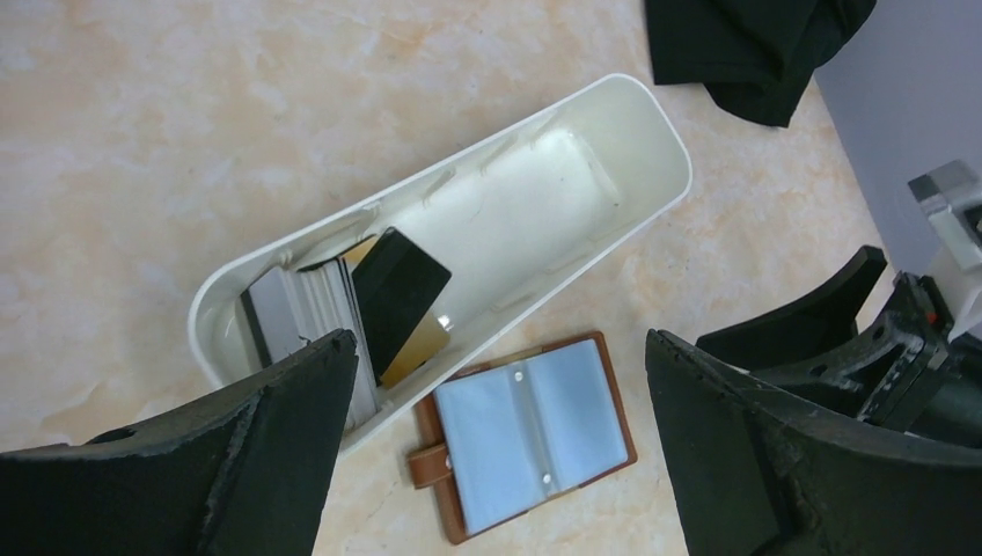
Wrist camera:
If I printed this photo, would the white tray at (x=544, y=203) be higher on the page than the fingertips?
Yes

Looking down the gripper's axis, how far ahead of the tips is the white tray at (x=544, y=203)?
Around 22.4 centimetres

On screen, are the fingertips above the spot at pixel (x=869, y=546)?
Yes

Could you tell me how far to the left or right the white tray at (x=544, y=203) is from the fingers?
Right by 3.6 centimetres

